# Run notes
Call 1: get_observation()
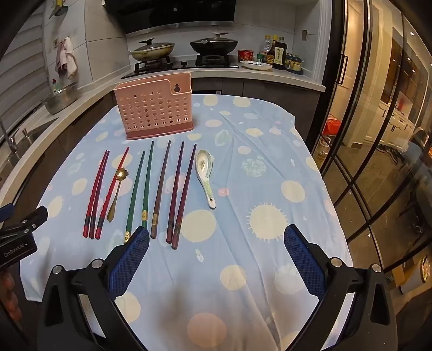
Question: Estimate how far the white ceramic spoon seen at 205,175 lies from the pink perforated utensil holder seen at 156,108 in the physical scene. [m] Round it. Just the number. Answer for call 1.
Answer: 0.21

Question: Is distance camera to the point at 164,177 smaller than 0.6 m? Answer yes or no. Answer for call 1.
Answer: yes

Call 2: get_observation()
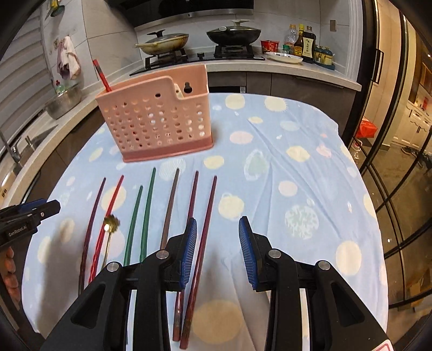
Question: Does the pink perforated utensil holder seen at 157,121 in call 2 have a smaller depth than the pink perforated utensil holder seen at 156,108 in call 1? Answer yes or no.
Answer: yes

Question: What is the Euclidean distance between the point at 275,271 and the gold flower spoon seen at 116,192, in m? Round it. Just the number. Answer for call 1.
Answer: 0.30

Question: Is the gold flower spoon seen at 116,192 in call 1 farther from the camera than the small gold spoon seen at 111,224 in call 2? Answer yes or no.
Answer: yes

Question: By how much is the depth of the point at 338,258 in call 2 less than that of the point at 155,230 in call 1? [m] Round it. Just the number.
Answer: 0.07

